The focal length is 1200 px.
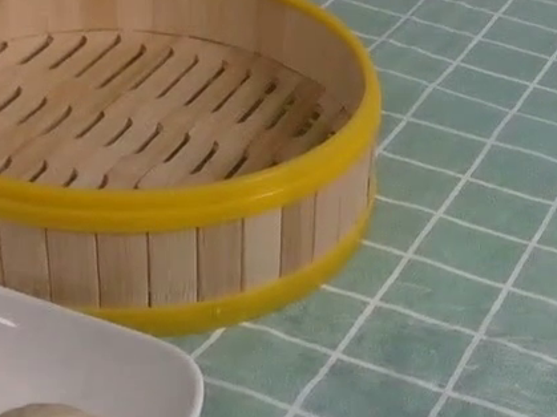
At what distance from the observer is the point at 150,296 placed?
1.573 ft

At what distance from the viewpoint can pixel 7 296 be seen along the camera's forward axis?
0.473m

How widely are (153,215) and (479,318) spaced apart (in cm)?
14.6

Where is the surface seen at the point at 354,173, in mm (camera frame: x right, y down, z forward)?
(32, -15, 510)

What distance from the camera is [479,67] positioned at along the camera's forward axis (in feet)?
2.318

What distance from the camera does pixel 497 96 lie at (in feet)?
2.226

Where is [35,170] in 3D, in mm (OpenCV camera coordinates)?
(-102, -15, 543)

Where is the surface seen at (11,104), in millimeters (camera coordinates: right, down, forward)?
(-120, -46, 587)

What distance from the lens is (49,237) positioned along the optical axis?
18.25 inches

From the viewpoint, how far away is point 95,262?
46.8 cm

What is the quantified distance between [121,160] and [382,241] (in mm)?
120

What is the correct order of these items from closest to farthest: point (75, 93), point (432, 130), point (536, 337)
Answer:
point (536, 337) → point (75, 93) → point (432, 130)

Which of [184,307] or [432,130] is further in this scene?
[432,130]

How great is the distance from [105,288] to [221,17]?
21.4cm

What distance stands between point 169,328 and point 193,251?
0.037 metres

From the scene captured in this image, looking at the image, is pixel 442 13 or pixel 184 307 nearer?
pixel 184 307

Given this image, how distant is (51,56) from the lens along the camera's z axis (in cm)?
62.8

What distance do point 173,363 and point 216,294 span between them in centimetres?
5.5

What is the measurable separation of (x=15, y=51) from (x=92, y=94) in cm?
5.6

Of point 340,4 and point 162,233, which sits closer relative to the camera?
point 162,233

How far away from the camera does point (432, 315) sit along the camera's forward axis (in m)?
0.507

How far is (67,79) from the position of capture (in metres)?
0.610

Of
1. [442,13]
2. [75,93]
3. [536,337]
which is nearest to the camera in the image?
[536,337]
